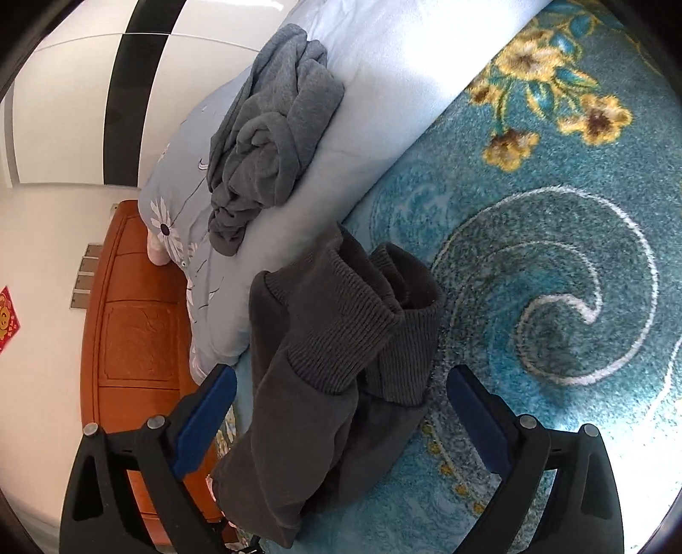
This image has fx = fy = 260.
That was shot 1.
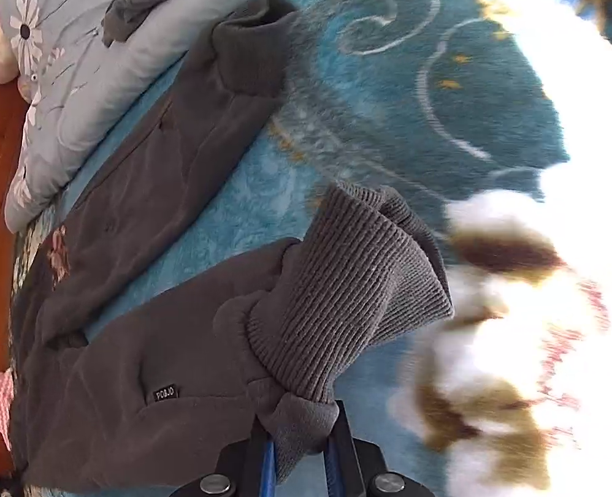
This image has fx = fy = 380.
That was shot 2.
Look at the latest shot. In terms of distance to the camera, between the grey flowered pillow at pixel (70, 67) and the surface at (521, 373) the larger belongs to the grey flowered pillow at pixel (70, 67).
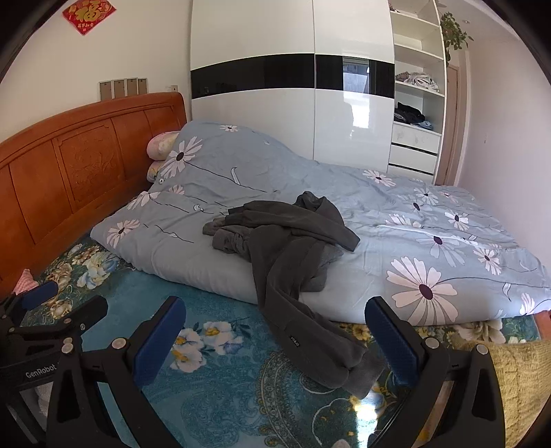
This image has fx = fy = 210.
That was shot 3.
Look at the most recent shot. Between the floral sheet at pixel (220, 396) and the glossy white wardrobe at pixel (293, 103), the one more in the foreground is the floral sheet.
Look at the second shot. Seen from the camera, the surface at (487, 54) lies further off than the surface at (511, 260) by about 27 millimetres.
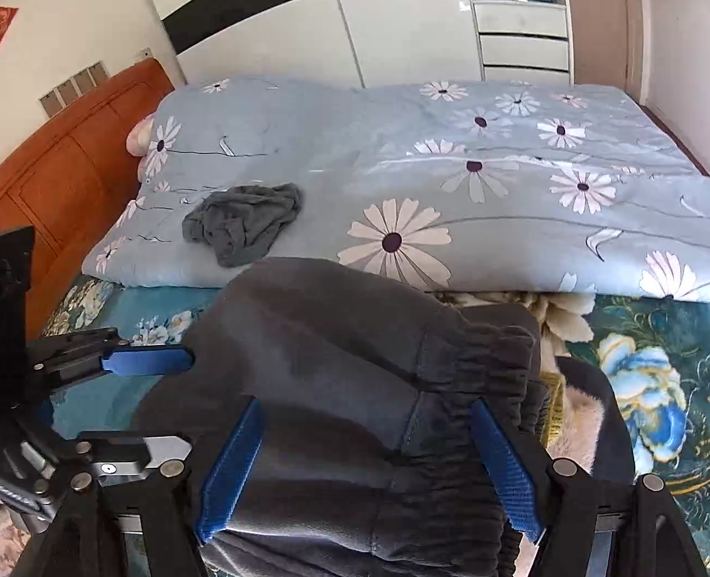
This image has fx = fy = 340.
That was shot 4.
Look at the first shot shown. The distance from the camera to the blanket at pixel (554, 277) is 82 millimetres.
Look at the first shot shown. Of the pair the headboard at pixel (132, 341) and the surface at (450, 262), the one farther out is the headboard at pixel (132, 341).
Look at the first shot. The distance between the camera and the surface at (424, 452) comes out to 133 millimetres.
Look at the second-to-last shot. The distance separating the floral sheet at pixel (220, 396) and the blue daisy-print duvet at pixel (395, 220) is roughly 752 millimetres.
